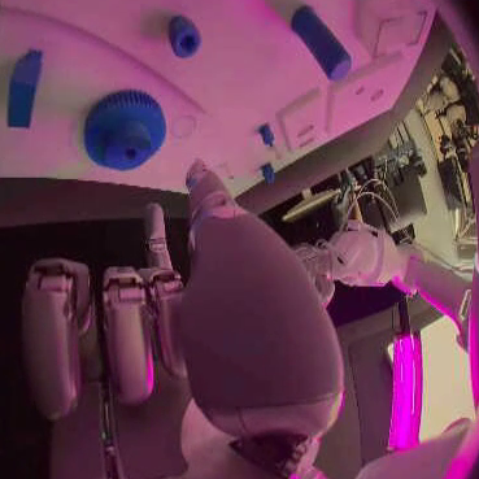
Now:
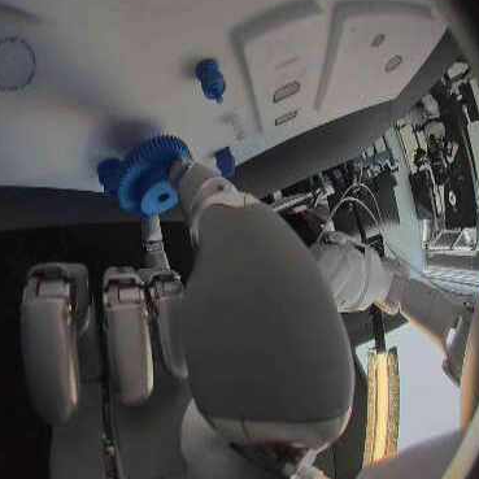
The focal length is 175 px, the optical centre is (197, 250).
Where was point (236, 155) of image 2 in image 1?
[275, 166]
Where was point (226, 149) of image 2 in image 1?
[268, 164]
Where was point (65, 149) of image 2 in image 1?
[185, 169]
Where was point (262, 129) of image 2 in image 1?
[291, 150]
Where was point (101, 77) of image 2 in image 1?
[218, 136]
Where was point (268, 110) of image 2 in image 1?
[294, 141]
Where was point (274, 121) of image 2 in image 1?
[299, 145]
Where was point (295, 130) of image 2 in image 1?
[314, 147]
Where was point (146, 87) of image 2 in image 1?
[234, 140]
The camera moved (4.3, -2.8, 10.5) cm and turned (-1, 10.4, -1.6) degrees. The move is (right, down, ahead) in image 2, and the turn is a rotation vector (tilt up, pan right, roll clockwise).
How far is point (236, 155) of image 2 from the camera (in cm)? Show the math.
In image 1: (275, 166)
Lens distortion: too large to triangulate
Depth by eye ≈ 21.4 cm
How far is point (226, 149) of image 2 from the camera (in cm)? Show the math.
In image 1: (268, 164)
Lens distortion: too large to triangulate
Depth by eye ≈ 18.8 cm
